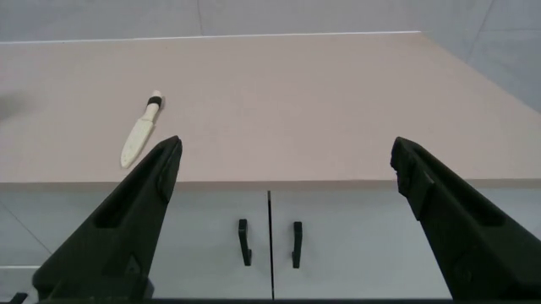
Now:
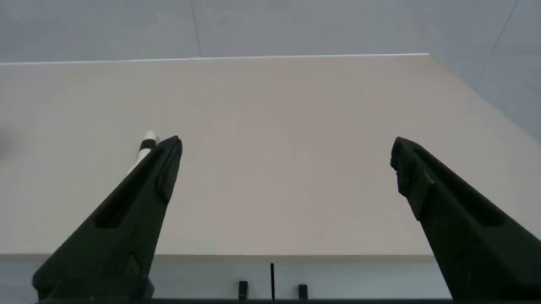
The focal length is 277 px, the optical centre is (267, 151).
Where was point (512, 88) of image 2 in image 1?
[501, 66]
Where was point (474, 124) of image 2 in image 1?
[460, 85]
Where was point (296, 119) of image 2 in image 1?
[292, 82]
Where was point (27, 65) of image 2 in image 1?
[36, 44]
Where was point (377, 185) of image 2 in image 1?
[367, 131]
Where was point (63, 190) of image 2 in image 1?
[75, 138]
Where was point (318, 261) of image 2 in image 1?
[311, 190]
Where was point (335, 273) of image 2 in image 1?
[328, 205]
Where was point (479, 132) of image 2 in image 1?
[464, 91]
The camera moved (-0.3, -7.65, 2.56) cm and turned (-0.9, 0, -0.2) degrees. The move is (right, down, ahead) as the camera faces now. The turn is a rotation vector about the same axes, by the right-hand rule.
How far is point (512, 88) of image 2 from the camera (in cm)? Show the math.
Match in image 1: (501, 66)
Lens distortion: small
With the camera's turn undone = (501, 66) rotated by (0.9, 0, 0.2) degrees = (502, 62)
Parallax in y = 62 - 88 = -26 px
Pixels from centre = 62 - 151 = -89 px
Depth = (focal length * move down - pixels from centre * move ahead) / parallax = (277 * (-7.65) - (-89) * 2.56) / (-26) = (-2119.05 - (-227.84)) / (-26) = -1891.21 / (-26) = 72.7 cm
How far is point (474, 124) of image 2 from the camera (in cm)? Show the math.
Match in image 1: (460, 85)
Lens distortion: small
With the camera's turn undone = (460, 85) rotated by (0.9, 0, 0.2) degrees = (461, 81)
Parallax in y = 81 - 124 = -43 px
Pixels from centre = 81 - 151 = -70 px
Depth = (focal length * move down - pixels from centre * move ahead) / parallax = (277 * (-7.65) - (-70) * 2.56) / (-43) = (-2119.05 - (-179.2)) / (-43) = -1939.85 / (-43) = 45.1 cm
